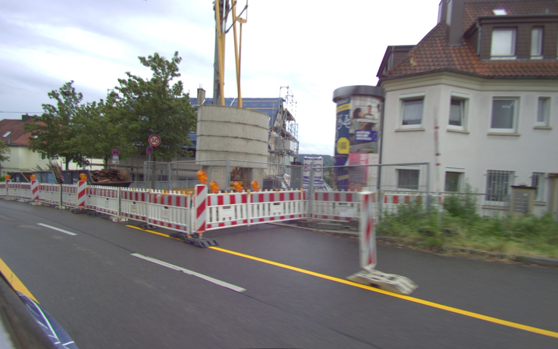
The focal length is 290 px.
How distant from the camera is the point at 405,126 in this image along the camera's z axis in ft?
40.6

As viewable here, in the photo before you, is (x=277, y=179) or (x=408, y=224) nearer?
(x=408, y=224)

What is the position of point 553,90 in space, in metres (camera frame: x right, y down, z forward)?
(11.03, -3.18, 11.46)

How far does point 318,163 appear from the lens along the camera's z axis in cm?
1690

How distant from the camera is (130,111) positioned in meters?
14.7

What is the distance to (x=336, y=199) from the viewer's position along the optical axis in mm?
8884

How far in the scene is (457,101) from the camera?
12361 millimetres

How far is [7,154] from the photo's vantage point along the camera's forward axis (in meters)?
37.6

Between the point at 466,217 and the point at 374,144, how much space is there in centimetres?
303

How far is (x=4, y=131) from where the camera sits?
139ft

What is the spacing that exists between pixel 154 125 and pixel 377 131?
11.3 m

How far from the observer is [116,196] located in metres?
9.61

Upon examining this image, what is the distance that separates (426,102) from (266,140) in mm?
6812

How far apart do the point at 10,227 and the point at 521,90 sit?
1892cm

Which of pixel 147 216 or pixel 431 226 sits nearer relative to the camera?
pixel 431 226

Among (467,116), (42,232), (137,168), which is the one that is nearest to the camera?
(42,232)

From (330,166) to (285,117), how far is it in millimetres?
6141

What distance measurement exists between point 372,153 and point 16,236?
389 inches

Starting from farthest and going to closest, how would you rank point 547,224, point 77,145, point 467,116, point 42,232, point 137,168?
point 137,168, point 77,145, point 467,116, point 42,232, point 547,224

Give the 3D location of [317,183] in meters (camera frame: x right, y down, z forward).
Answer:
(2.37, 0.52, 16.07)

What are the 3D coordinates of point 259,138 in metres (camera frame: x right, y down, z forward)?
(-0.65, -1.45, 12.53)

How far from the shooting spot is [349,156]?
24.4 meters

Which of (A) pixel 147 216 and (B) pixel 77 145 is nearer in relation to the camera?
(A) pixel 147 216
